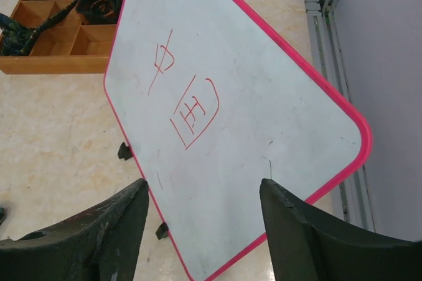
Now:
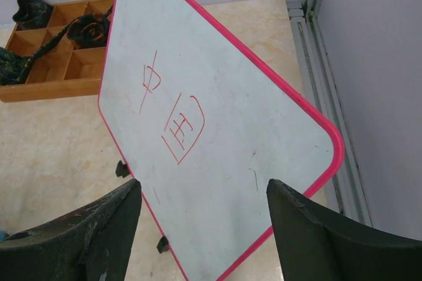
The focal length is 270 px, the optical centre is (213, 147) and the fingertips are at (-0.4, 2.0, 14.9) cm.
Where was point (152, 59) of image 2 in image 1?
[167, 39]
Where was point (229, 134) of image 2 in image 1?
[246, 120]
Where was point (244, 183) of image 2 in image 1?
[257, 172]
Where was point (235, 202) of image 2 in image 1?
[245, 191]
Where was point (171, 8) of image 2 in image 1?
out of view
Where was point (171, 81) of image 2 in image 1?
[186, 62]
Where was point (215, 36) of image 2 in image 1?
[238, 16]
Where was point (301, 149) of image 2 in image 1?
[324, 140]
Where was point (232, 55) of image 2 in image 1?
[256, 36]
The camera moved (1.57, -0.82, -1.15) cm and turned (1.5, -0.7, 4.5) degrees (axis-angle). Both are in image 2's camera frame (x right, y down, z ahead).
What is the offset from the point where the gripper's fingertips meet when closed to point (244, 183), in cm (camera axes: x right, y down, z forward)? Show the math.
In image 1: (257, 172)
Lens distortion: small
With the camera's turn undone = (257, 172) rotated by (-1.5, 0.7, -4.5) degrees = (263, 176)
Parallax in x = 263 − 244 = 19 px
Pixels from centre = 263 − 213 = 50 px
Depth = (focal length × move right − pixels from centre × move ahead) / parallax = (270 × 1.57 − 50 × (-1.15)) / 19 = (423.9 − (-57.5)) / 19 = 481.4 / 19 = 25.3 cm
Right of the camera = (x − centre x) × depth / focal length = (244 − 213) × 25.3 / 270 = 2.9 cm
Down from the camera = (y − centre y) × depth / focal length = (183 − 147) × 25.3 / 270 = 3.4 cm
From the fingertips = (right, down, depth) − fingertips = (2.9, 3.4, 25.3) − (-0.4, 2.0, 14.9) = (3.3, 1.4, 10.4) cm
Between the fingers? no
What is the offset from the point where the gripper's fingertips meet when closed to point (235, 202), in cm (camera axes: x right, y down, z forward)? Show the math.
In image 1: (245, 191)
Lens distortion: small
With the camera's turn undone = (245, 191) rotated by (-1.5, 0.7, -4.5) degrees = (252, 196)
Parallax in x = 252 − 235 = 17 px
Pixels from centre = 252 − 213 = 39 px
Depth = (focal length × move right − pixels from centre × move ahead) / parallax = (270 × 1.57 − 39 × (-1.15)) / 17 = (423.9 − (-44.85)) / 17 = 468.75 / 17 = 27.6 cm
Right of the camera = (x − centre x) × depth / focal length = (235 − 213) × 27.6 / 270 = 2.2 cm
Down from the camera = (y − centre y) × depth / focal length = (202 − 147) × 27.6 / 270 = 5.6 cm
From the fingertips = (right, down, depth) − fingertips = (2.2, 5.6, 27.6) − (-0.4, 2.0, 14.9) = (2.6, 3.6, 12.7) cm
Between the fingers? no
